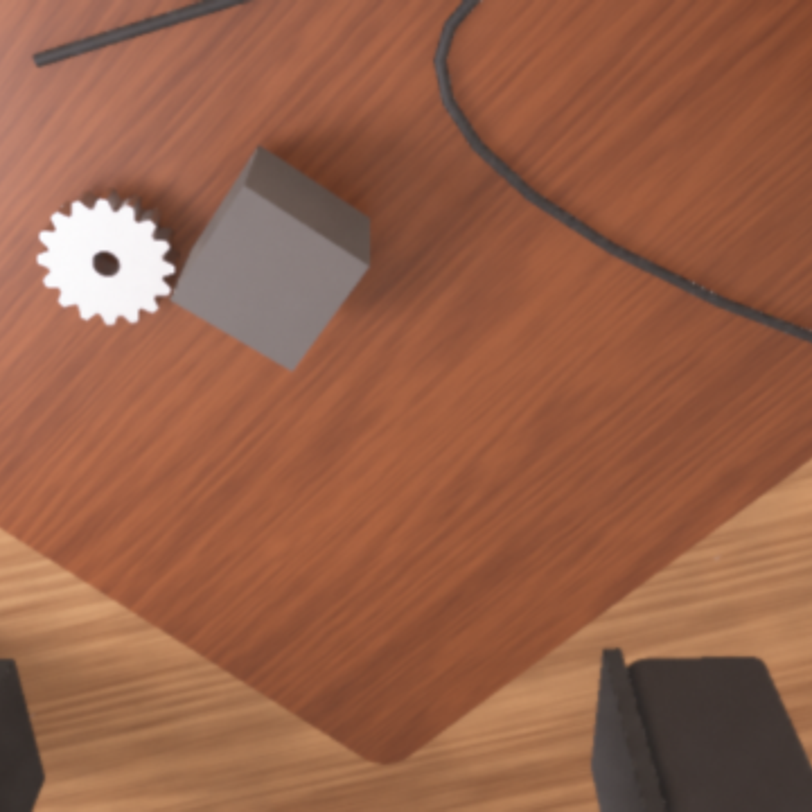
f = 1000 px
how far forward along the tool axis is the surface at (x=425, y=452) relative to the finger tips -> Something like 27 cm.
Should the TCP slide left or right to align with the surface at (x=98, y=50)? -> Going by the photo, left.
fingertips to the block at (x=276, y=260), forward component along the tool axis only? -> Roughly 22 cm ahead of the tips.
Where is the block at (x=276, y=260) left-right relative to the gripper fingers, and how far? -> For the block at (x=276, y=260): 3 cm to the left.
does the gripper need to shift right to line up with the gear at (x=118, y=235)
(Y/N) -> N
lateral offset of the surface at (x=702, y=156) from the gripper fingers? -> Estimate: 11 cm to the right.
